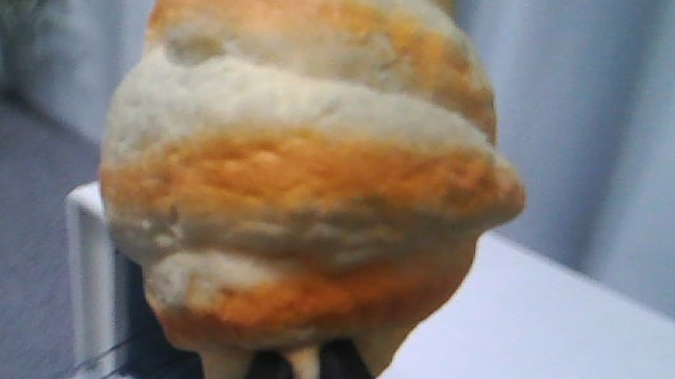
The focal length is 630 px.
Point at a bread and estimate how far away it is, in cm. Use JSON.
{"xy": [304, 176], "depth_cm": 9.6}
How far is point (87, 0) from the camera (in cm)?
86.9
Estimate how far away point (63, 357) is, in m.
0.55
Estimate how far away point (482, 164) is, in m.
0.11
